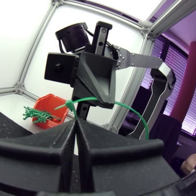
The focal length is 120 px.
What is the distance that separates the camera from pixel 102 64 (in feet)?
0.50

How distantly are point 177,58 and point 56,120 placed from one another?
299.6 cm

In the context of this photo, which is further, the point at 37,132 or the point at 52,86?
the point at 52,86

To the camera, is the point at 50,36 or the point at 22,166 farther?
the point at 50,36

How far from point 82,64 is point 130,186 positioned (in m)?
0.13

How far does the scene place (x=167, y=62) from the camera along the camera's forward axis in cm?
244.9

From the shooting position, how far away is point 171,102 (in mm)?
2545

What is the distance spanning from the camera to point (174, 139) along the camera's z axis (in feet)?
3.23

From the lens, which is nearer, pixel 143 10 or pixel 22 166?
pixel 22 166

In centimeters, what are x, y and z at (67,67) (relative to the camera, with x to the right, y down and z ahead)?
(-4.7, -4.7, 18.1)

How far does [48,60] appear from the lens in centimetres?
17.1

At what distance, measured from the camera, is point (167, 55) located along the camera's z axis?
2.42 meters

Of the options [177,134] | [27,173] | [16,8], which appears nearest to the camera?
[27,173]

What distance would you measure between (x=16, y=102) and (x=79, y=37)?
60.9cm

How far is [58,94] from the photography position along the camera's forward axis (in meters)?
0.80

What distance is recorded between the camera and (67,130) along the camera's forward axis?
73mm

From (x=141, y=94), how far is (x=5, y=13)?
1.81 m

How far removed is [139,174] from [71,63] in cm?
17.5

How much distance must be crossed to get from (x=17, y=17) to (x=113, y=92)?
0.69 metres

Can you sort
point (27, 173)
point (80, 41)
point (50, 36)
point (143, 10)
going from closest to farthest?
point (27, 173) < point (80, 41) < point (143, 10) < point (50, 36)

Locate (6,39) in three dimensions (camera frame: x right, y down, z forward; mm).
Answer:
(-472, -305, 463)

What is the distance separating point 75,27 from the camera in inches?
7.96

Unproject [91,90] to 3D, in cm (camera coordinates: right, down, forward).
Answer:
(-0.6, -0.7, 11.8)
